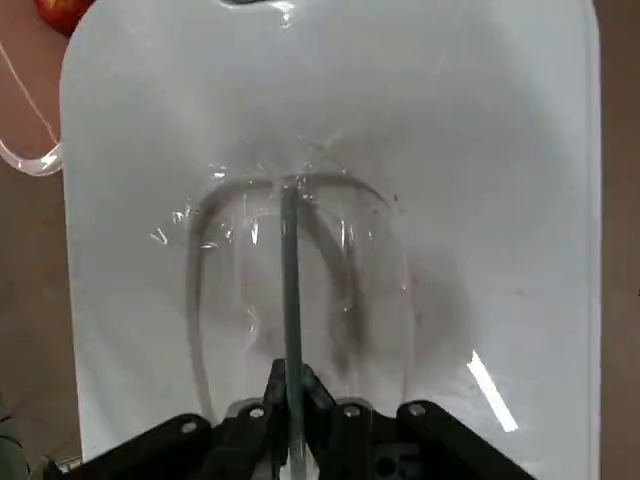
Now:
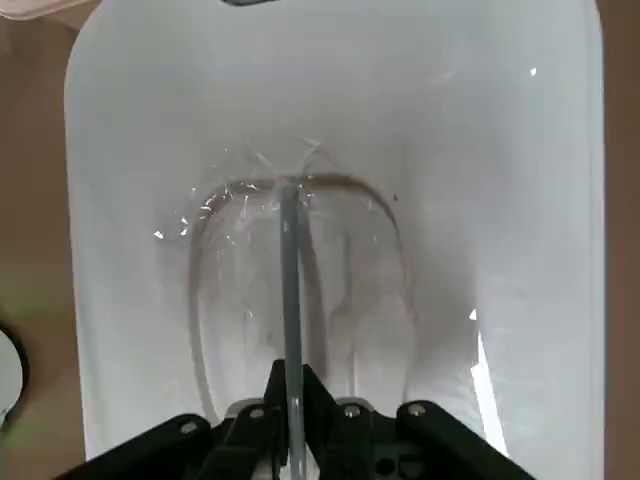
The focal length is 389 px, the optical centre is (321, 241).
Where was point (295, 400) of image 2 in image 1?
moved
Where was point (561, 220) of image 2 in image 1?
out of view
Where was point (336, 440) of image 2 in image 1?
on the gripper
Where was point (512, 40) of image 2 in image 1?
out of view
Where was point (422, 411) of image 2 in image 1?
on the gripper
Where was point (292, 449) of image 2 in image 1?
moved
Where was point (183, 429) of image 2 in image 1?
on the gripper
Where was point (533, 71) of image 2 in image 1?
out of view
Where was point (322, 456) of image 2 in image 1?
on the gripper
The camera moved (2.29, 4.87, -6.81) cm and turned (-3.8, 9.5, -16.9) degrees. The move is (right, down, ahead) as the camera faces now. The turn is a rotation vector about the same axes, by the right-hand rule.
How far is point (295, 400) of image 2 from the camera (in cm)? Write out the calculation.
Same point in image 1: it moved, so can't triangulate
Depth: about 12.1 cm
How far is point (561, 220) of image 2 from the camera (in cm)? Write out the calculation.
Same point in image 1: out of view, so can't triangulate
Depth: about 17.5 cm
